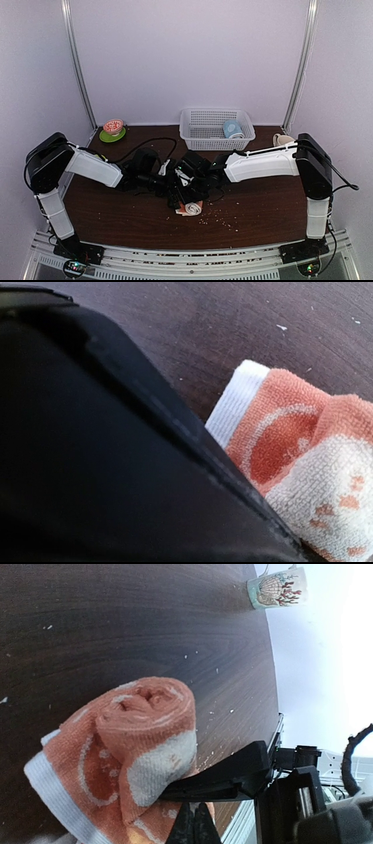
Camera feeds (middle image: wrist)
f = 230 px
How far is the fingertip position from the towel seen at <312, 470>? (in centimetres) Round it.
7
